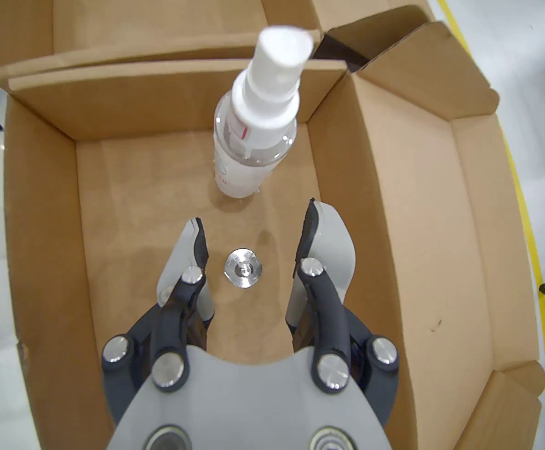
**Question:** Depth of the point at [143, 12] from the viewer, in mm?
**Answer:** 182

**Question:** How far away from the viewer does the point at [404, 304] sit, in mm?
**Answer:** 147

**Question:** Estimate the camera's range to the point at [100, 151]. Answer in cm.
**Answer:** 16.6

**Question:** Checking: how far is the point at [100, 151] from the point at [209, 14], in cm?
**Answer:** 16.8

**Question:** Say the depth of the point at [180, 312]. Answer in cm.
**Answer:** 7.3

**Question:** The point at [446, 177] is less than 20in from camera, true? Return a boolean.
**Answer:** true

